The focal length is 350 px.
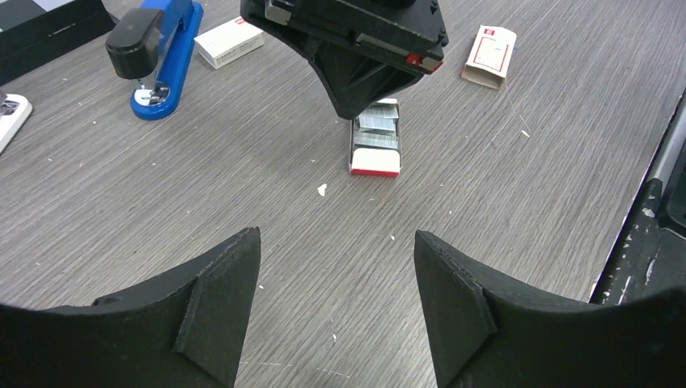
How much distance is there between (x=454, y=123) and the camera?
0.303m

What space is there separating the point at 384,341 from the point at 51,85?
0.345 meters

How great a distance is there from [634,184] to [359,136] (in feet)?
0.745

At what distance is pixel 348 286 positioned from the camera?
228 millimetres

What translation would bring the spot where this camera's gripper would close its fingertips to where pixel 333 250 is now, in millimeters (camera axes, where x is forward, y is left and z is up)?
(90, 4, -19)

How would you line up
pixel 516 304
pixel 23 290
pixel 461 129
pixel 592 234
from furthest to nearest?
pixel 461 129, pixel 592 234, pixel 23 290, pixel 516 304

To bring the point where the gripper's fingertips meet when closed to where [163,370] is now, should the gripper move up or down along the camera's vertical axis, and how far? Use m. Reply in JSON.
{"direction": "down", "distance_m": 0.017}

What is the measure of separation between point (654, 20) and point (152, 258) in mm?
568

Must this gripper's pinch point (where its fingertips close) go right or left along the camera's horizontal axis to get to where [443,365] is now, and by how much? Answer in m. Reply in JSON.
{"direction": "right", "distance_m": 0.034}

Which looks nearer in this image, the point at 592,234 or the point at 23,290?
the point at 23,290

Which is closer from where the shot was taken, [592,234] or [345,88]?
[345,88]

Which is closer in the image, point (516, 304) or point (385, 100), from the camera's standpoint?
point (516, 304)

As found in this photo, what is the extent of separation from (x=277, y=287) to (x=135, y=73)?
18.8 centimetres

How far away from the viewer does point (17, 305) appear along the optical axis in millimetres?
211

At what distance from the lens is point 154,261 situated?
0.230m

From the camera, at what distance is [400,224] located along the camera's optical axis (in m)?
0.252

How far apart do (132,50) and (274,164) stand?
0.416 feet

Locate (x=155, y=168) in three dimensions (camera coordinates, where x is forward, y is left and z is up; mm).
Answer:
(265, 142, 21)

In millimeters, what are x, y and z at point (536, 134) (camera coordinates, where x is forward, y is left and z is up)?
(302, -169, 54)

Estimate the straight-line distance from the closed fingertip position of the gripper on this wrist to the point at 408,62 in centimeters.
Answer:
9.7

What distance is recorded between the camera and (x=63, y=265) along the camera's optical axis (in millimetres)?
225

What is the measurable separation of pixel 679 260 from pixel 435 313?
24.8 cm

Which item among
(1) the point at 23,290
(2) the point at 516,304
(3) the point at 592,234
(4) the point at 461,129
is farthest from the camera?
(4) the point at 461,129

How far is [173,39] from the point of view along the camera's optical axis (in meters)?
0.324

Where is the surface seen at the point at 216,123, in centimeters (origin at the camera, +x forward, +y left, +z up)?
(28.9, 10.5, 6.1)

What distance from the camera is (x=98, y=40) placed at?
0.331m

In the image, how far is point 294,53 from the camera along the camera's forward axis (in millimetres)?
337
